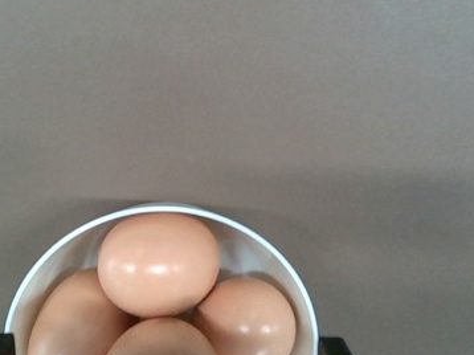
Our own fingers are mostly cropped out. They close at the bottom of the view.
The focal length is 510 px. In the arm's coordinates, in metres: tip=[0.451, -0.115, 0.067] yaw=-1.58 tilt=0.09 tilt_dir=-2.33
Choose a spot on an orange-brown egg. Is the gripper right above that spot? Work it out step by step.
Orange-brown egg: pixel (246, 318)
Where the gripper would land: (170, 331)
Gap right in the picture ≈ 0.028 m
Gap up in the picture ≈ -0.005 m (measured parallel to the ground, though from here the point appears above the landing spot)
Picture right, in the arm's axes = (cos(yaw), sin(yaw)) = (cos(-1.58), sin(-1.58)) = (-0.009, -1.000)
Picture up, in the arm's axes = (-sin(yaw), cos(yaw)) = (1.000, -0.009)
Move = gap right · picture right + gap up · picture up = 0.028 · (-0.009, -1.000) + (-0.005) · (1.000, -0.009) = (-0.005, -0.028) m
Goal = tip + move = (0.451, -0.115) + (-0.005, -0.028) = (0.446, -0.143) m
Distance to move = √((-0.005)² + (-0.028)²) = 0.028 m
Lined up (within 0.02 m)? 0.028 ≥ 0.02, so no
